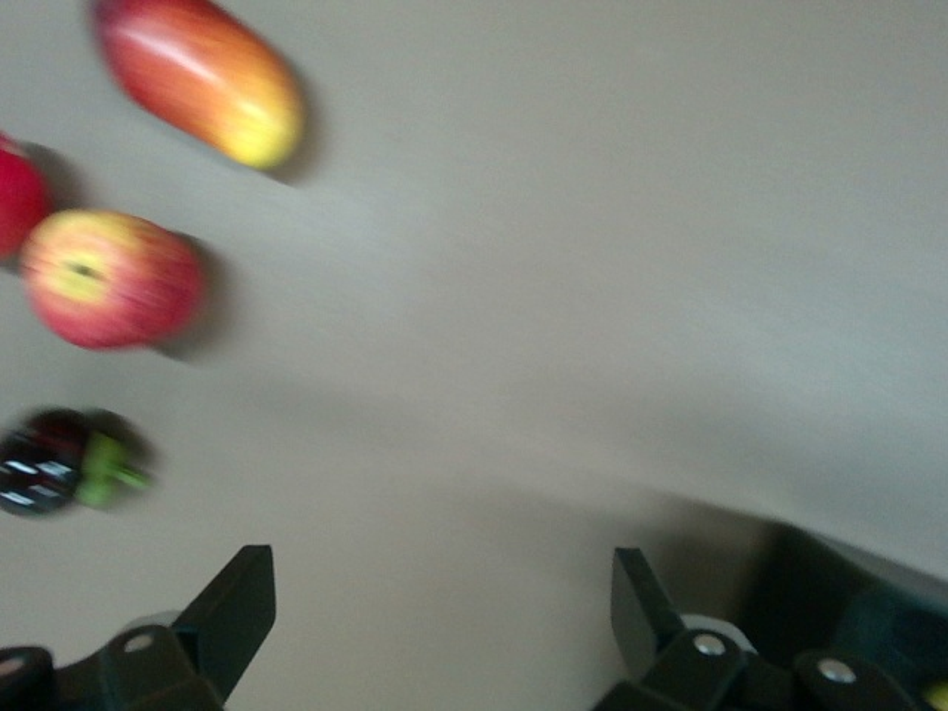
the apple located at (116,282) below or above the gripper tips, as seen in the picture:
above
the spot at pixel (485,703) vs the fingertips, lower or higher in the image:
lower
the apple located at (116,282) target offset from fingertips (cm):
left: 16.8, up: 9.1 and forward: 12.4
